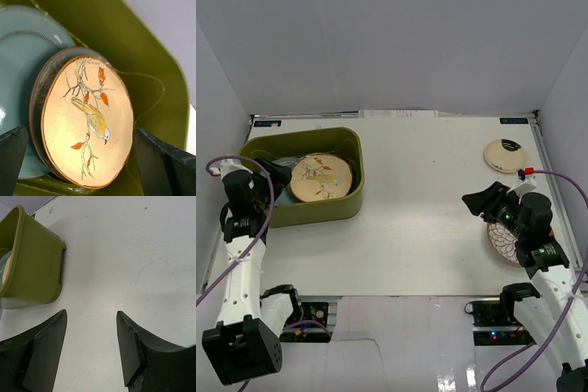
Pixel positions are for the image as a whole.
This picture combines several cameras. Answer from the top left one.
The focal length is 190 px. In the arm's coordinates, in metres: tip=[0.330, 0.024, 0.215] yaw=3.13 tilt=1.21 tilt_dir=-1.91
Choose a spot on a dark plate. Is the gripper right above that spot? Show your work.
Dark plate: at (37, 85)
Where the gripper would land: (24, 137)
Offset right in the image ~ 0.013 m
Offset up in the image ~ 0.066 m
Image right, in the arm's axes = (cos(yaw), sin(yaw)) = (cos(3.13), sin(3.13)) = (-1.000, 0.012)
Image up, in the arm's axes = (-sin(yaw), cos(yaw)) = (-0.012, -1.000)
Move = offset right * image right + offset up * image up = 0.013 * (-1.000, 0.012) + 0.066 * (-0.012, -1.000) = (-0.014, -0.066) m
Target = tip + move = (0.330, 0.024) + (-0.014, -0.066) = (0.316, -0.042) m
Distance to move = sqrt((-0.014)**2 + (-0.066)**2) = 0.067 m
Lined up (within 0.02 m)? 0.067 >= 0.02, so no
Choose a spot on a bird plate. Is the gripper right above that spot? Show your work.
Bird plate: at (87, 122)
Where the gripper would land: (24, 137)
Offset right in the image ~ 0.098 m
Offset up in the image ~ 0.026 m
Image right, in the arm's axes = (cos(yaw), sin(yaw)) = (cos(3.13), sin(3.13)) = (-1.000, 0.012)
Image up, in the arm's axes = (-sin(yaw), cos(yaw)) = (-0.012, -1.000)
Move = offset right * image right + offset up * image up = 0.098 * (-1.000, 0.012) + 0.026 * (-0.012, -1.000) = (-0.098, -0.025) m
Target = tip + move = (0.330, 0.024) + (-0.098, -0.025) = (0.232, -0.001) m
Distance to move = sqrt((-0.098)**2 + (-0.025)**2) = 0.101 m
Lined up (within 0.02 m)? 0.101 >= 0.02, so no
